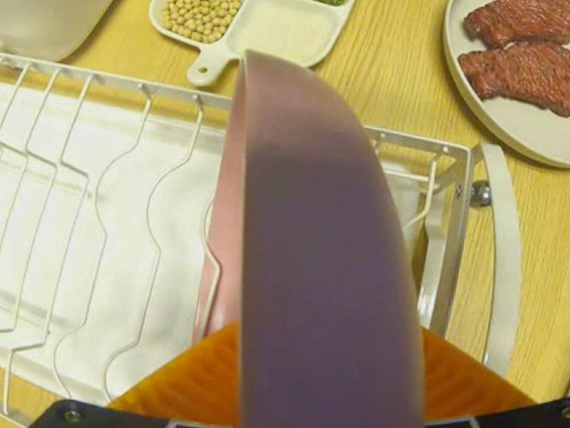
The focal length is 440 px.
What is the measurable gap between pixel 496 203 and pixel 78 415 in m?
0.172

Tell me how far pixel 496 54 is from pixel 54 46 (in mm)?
352

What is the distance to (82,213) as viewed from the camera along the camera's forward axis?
28.8 cm

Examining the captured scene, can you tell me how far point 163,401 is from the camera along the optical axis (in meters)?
0.093

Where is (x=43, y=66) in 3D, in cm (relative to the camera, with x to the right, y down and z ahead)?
(-16.6, -10.4, 24.9)

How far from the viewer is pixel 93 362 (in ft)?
0.881

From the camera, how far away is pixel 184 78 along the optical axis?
1.021 feet

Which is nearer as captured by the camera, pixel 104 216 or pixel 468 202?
pixel 468 202

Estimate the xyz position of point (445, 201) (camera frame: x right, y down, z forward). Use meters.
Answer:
(0.105, -0.007, 0.278)

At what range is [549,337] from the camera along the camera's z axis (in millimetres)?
269

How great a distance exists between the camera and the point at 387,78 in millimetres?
316

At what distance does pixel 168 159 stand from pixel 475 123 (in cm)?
22.8

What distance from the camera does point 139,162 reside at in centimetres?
29.1

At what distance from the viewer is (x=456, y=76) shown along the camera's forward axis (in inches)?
11.25

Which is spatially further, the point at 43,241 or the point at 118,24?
the point at 118,24

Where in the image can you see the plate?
(326, 310)

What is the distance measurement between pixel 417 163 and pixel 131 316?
22.6cm

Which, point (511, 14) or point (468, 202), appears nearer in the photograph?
point (468, 202)
